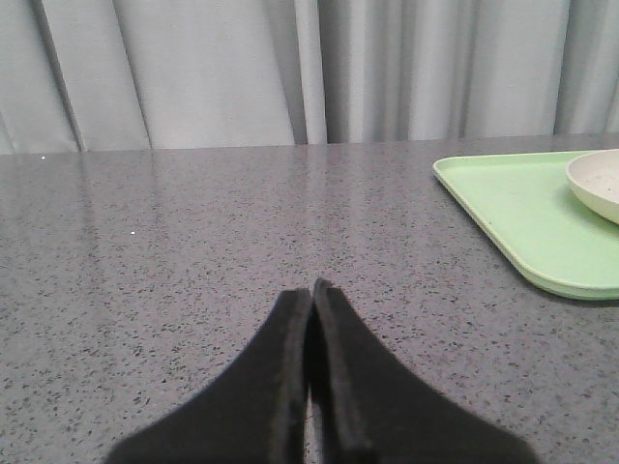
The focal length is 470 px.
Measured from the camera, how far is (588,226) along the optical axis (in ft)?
1.198

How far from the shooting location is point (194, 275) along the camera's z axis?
12.65 inches

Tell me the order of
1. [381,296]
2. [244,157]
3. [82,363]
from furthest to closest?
[244,157] → [381,296] → [82,363]

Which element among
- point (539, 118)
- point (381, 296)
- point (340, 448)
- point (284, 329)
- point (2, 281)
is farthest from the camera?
point (539, 118)

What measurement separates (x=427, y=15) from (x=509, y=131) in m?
0.195

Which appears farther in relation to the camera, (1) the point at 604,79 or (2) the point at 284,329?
(1) the point at 604,79

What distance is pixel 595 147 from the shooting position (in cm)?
58.2

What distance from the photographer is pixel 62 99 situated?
62.8 cm

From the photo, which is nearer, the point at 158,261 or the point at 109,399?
the point at 109,399

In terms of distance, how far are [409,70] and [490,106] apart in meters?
0.122

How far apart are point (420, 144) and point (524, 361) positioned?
0.430 meters

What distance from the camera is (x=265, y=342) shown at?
0.294ft

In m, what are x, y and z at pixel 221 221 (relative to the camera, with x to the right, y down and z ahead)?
(-0.077, 0.010, 0.406)

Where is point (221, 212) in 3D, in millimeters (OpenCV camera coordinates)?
(-80, 2, 428)

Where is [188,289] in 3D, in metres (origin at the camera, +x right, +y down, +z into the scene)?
(-0.079, 0.051, 0.306)

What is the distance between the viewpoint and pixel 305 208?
0.427 meters

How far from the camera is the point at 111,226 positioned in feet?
1.334

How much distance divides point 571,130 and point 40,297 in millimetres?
655

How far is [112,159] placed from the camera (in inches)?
24.01

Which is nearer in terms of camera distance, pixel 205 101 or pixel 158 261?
pixel 158 261

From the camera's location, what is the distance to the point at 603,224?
0.368 meters
